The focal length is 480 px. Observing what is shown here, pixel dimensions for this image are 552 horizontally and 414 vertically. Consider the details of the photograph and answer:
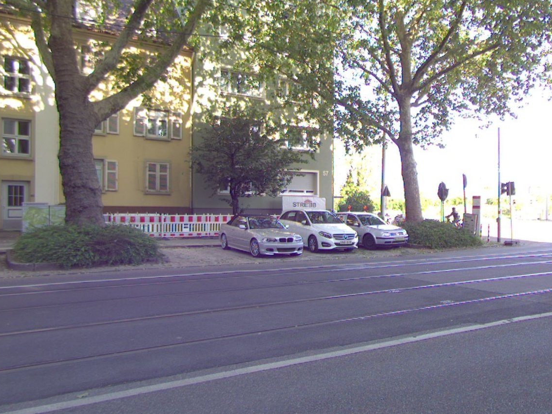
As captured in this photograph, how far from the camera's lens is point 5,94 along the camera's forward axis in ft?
78.6

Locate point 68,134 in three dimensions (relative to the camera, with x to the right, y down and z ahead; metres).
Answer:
(-5.99, -2.03, 14.44)

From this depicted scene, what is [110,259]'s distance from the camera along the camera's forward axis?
44.1 feet

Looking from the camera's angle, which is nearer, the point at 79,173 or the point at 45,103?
the point at 79,173

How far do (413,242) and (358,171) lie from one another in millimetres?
46132

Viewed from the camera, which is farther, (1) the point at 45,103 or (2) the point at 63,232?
(1) the point at 45,103

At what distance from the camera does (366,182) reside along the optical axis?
2691 inches

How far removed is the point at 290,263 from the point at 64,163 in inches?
286

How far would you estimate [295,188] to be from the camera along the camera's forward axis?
31.9 m

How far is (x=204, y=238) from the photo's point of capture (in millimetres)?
20234

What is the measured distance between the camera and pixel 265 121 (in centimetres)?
2797

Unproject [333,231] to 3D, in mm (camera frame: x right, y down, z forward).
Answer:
(2157, 846, 17478)

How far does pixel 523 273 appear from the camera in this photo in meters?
10.2

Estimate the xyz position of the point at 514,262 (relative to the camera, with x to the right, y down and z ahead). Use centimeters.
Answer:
(626, 141, 1217)

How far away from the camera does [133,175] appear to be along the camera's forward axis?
2695cm

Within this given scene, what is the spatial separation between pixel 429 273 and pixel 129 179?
2034cm

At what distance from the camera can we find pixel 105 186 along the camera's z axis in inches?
1033

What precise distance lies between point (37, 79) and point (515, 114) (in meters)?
24.6

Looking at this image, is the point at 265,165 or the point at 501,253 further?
the point at 265,165

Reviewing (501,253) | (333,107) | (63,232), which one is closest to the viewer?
(63,232)

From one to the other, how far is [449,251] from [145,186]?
17407 mm

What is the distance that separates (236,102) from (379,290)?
21025mm

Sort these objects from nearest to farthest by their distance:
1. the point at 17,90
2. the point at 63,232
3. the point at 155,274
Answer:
1. the point at 155,274
2. the point at 63,232
3. the point at 17,90
